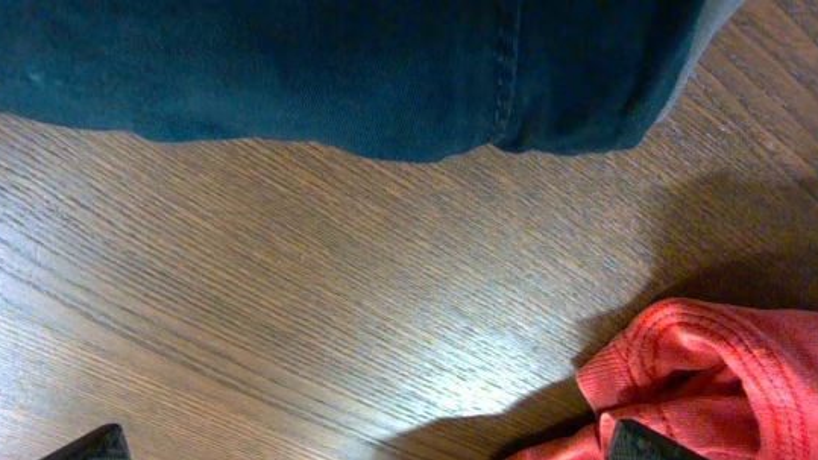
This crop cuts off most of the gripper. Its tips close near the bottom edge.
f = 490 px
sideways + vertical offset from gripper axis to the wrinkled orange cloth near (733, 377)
Right by 11.7 cm; down by 2.7 cm

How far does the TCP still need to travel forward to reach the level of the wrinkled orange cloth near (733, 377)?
Around 5.6 cm

